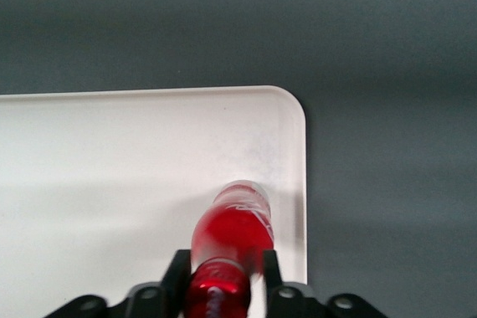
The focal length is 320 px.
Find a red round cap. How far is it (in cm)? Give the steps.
Location: (217, 299)
Opposite edges: (186, 292), (248, 307)
Size in the image = sqrt((248 - 186)**2 + (307 - 292)**2) = 64 px
Actual size ~ 2.5 cm
Distance from the camera = focal length * actual size / size in the image = 320 * 2.5 / 64 = 12.5 cm
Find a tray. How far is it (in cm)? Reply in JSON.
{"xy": [94, 183], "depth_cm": 31.2}
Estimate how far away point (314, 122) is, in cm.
30.1
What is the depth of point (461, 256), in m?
0.303
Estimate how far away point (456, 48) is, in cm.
29.1
